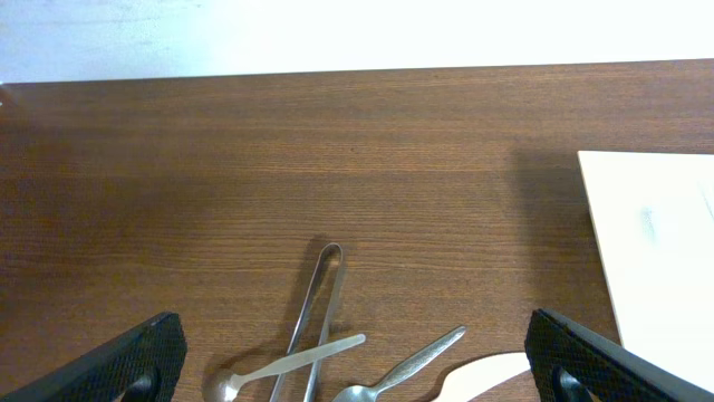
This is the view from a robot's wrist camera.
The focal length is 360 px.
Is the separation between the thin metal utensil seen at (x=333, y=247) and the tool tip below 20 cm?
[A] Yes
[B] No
[B] No

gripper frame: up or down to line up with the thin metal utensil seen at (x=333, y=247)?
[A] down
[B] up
[A] down

